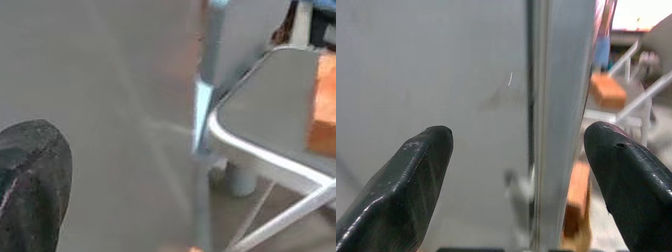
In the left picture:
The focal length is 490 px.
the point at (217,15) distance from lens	69 cm
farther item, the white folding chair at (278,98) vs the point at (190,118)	The white folding chair at (278,98)
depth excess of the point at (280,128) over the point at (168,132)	25 cm
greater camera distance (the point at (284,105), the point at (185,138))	The point at (284,105)
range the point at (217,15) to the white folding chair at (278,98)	23 cm
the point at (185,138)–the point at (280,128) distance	26 cm
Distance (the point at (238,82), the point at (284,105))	10 cm
